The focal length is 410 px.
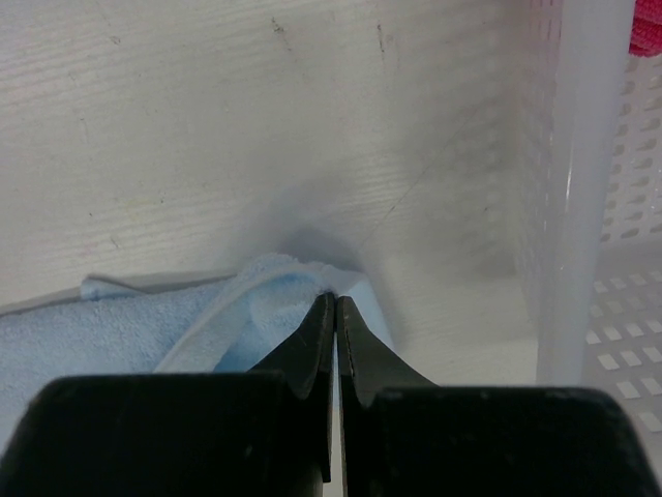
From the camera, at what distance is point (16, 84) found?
0.166 meters

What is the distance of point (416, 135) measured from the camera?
0.617 feet

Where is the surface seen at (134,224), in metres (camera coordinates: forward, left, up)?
(0.197, 0.100, 0.015)

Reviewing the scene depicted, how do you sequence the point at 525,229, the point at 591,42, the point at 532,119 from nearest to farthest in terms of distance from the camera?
the point at 591,42 < the point at 532,119 < the point at 525,229

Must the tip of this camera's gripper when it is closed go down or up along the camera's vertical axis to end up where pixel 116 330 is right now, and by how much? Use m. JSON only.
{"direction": "down", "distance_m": 0.026}

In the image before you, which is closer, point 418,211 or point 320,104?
point 320,104

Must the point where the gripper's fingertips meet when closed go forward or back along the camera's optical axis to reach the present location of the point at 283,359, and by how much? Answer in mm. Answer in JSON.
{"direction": "back", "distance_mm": 62}

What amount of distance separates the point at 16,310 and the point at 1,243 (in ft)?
0.130

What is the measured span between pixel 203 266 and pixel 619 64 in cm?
18.7

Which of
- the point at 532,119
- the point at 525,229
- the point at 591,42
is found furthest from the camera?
the point at 525,229

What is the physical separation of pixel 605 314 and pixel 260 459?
22.1cm

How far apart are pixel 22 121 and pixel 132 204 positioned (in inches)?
2.13

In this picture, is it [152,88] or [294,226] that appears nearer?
[152,88]

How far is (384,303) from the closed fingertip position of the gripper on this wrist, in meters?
0.086

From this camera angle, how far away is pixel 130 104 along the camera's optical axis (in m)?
0.172

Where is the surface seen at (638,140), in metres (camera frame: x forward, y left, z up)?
(0.195, -0.145, 0.056)

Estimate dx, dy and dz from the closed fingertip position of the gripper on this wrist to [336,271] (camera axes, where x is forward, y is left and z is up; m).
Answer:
(0.067, 0.000, 0.009)

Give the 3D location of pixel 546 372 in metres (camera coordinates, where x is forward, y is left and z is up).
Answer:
(0.116, -0.060, -0.034)

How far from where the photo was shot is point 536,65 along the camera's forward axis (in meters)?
0.174

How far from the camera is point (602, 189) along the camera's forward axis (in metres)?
0.091

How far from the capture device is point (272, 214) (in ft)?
0.659

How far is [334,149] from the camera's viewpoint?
0.618ft

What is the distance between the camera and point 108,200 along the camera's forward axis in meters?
0.191

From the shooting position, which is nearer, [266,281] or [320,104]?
[320,104]

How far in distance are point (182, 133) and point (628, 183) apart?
21.9 centimetres

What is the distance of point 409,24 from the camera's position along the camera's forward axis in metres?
0.167

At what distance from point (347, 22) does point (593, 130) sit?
0.383ft
